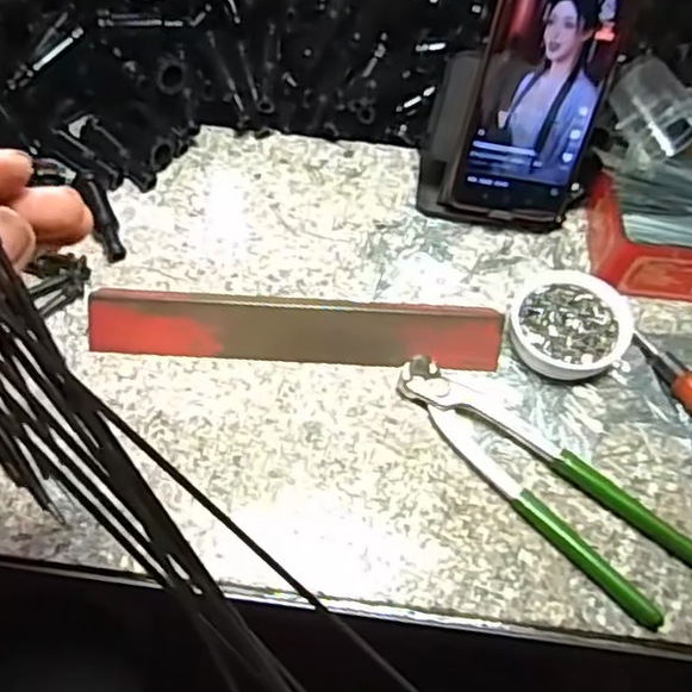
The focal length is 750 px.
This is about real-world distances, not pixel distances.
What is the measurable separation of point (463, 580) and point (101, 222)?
33.4cm

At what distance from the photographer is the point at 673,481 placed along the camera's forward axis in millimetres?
468

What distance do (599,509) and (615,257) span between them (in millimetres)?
171

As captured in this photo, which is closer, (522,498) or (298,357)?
(522,498)

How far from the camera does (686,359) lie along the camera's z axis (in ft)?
1.71

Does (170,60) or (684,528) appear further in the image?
(170,60)

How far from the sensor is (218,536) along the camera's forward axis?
1.375 ft

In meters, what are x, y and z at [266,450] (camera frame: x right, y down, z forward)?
(-0.049, 0.064, 0.452)

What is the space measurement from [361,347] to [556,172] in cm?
17.9

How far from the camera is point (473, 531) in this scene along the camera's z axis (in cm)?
43.5

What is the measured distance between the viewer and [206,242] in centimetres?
53.9

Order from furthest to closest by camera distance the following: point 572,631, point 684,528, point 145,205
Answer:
point 145,205 > point 684,528 > point 572,631

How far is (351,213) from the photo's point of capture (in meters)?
0.57

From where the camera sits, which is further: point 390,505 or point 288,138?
point 288,138

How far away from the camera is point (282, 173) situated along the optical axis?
0.58 m

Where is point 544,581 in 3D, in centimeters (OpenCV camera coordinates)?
(11.2, 13.4, 42.3)

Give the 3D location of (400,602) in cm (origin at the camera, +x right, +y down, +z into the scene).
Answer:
(3.1, 14.3, 40.8)

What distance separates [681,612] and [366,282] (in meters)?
0.28

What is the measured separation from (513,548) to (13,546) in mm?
287

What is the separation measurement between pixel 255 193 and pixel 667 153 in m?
0.28

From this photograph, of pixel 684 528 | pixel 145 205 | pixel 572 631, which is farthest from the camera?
pixel 145 205

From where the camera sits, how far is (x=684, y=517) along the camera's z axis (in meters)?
0.46

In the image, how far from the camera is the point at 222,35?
582 mm
